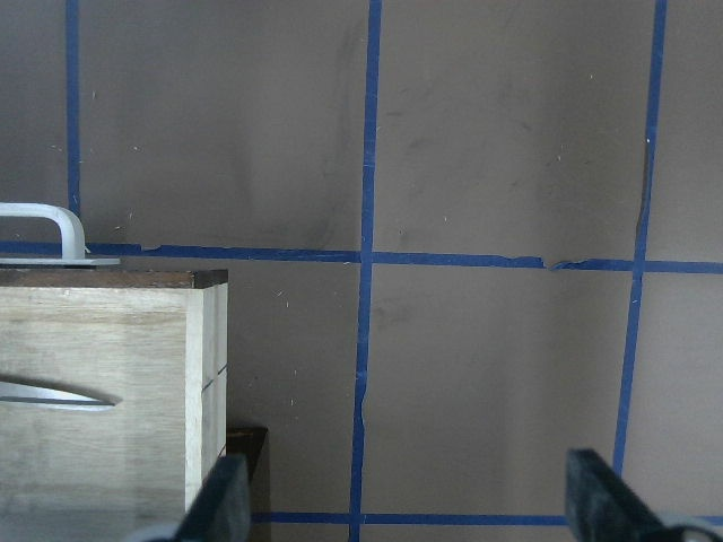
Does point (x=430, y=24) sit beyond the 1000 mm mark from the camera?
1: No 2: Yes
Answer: 1
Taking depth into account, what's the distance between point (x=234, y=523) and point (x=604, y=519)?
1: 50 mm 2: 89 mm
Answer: 2
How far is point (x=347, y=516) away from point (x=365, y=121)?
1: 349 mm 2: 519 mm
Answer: 1
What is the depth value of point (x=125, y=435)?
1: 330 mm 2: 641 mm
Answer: 1
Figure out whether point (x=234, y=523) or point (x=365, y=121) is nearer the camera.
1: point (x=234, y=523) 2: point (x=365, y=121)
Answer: 1
